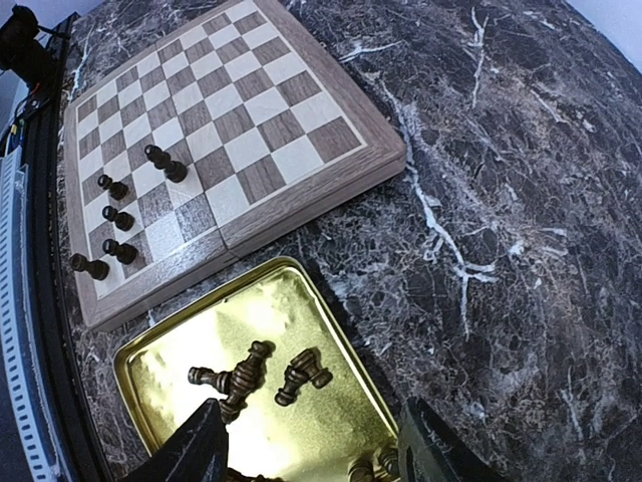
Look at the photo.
<question>Tell me which of pixel 326,246 and pixel 187,426 sits nearer to the lens. Reply in plain English.</question>
<answer>That would be pixel 187,426.</answer>
<question>Give me the depth of pixel 460,339. A rough figure will do. Reply in plain English.</question>
<answer>It's 21 cm away.</answer>
<question>Tell me if pixel 491,425 is beyond 9.4 cm from the camera. Answer yes or no.</question>
<answer>yes</answer>
<question>Please tell me whether pixel 113,233 or pixel 548,305 is farther from the camera. Reply in plain English.</question>
<answer>It would be pixel 113,233.</answer>
<question>Estimate the distance between the camera and pixel 525,103. A rough figure will do. Reply in plain English.</question>
<answer>Close to 26 cm.</answer>
<question>Estimate, in the real 3D scene, the distance from pixel 491,425 to pixel 548,305. A rough figure will do. Reply in plain English.</question>
<answer>approx 10 cm</answer>
